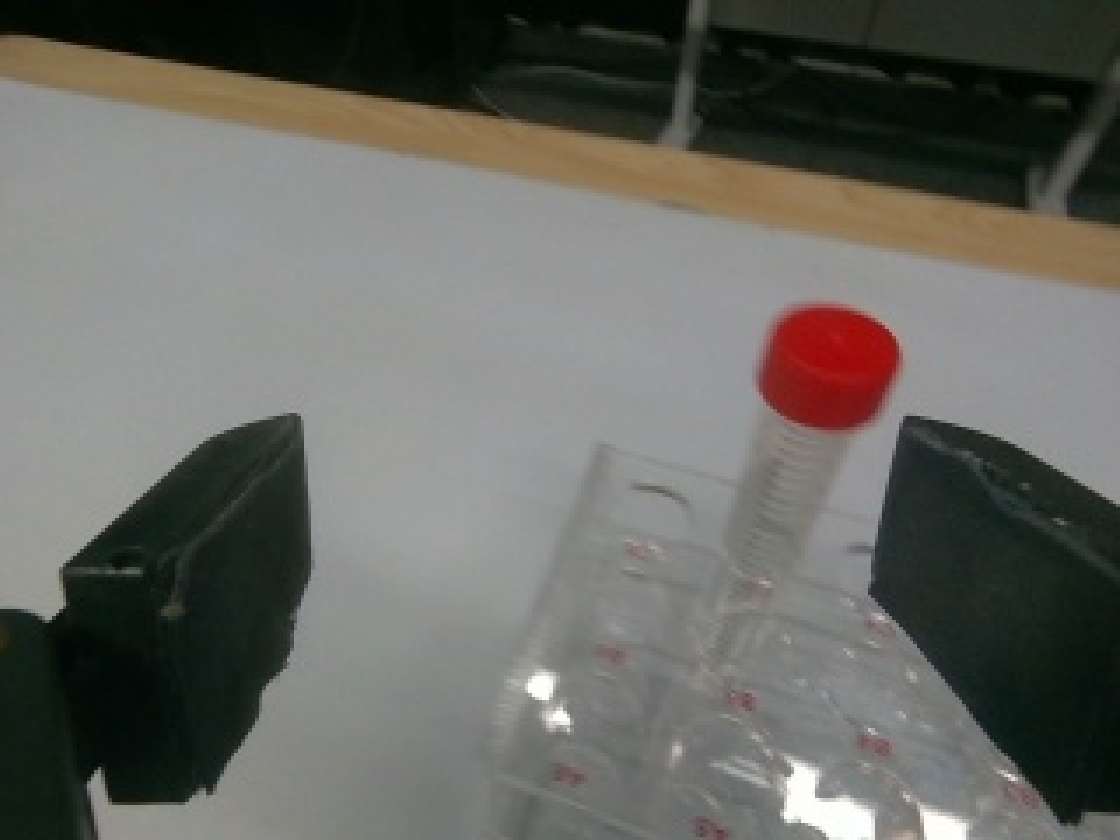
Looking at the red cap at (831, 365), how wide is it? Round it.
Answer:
Around 0.02m across.
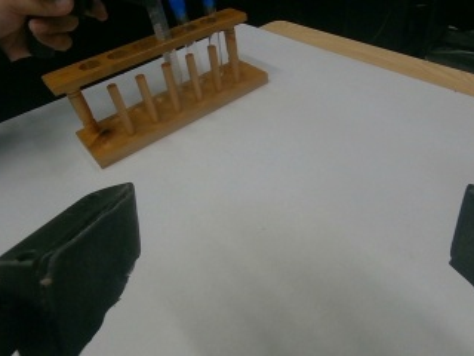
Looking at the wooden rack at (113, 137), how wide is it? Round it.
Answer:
Around 0.10m across.
